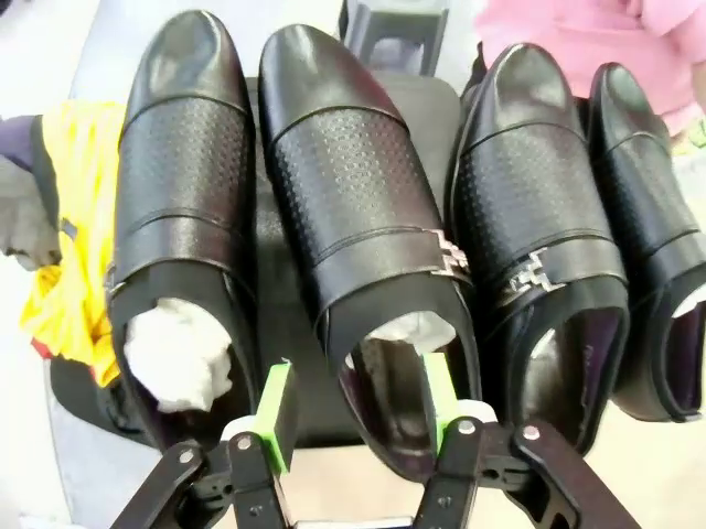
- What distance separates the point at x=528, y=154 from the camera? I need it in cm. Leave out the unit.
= 20.8
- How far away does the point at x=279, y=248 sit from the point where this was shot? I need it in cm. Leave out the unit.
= 24.8
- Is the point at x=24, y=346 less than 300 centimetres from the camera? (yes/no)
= yes
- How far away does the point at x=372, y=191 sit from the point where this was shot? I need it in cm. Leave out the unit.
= 17.7
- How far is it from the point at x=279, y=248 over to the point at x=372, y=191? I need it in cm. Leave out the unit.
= 9.2
